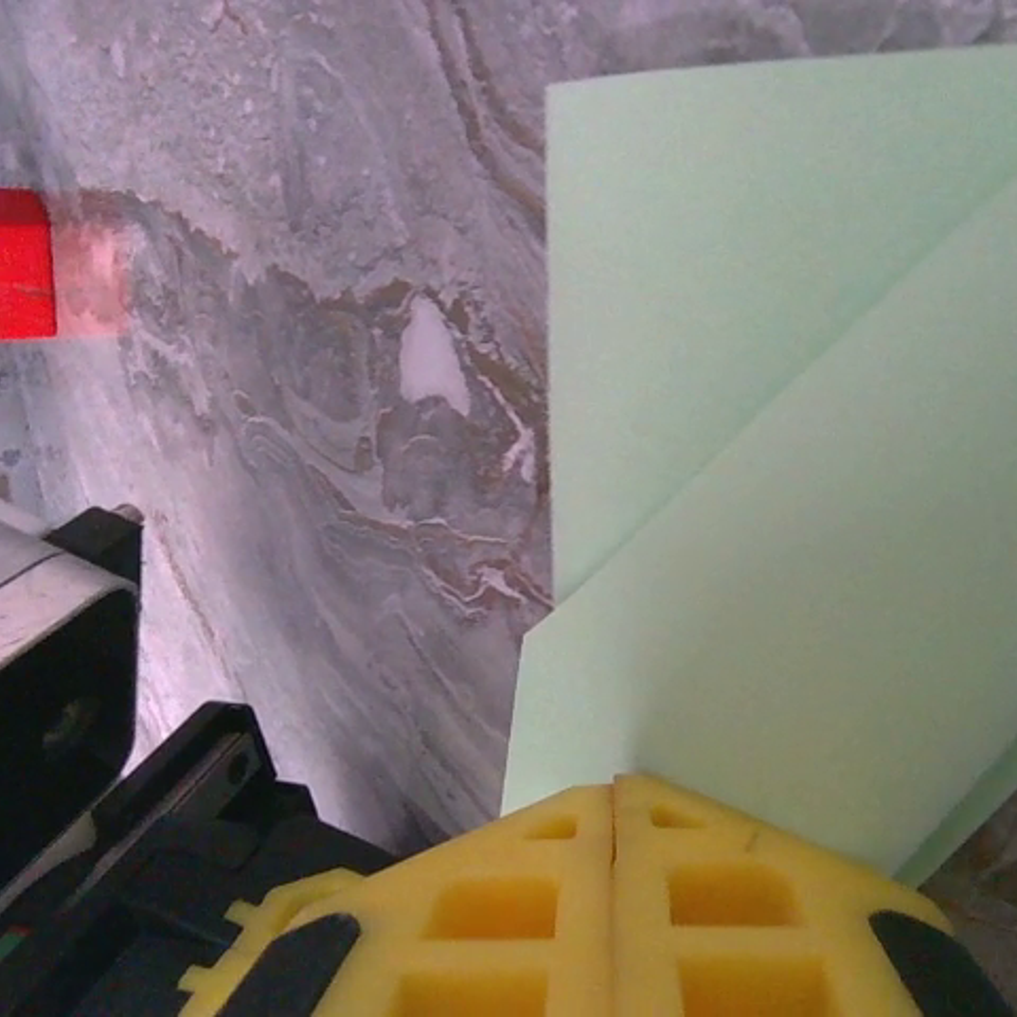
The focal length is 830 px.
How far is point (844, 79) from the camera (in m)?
0.071
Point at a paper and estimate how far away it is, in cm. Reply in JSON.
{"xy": [829, 636], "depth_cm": 7.9}
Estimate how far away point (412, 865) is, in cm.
7.2
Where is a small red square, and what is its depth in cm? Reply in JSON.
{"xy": [5, 223], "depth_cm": 34.4}
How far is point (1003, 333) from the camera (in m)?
0.063
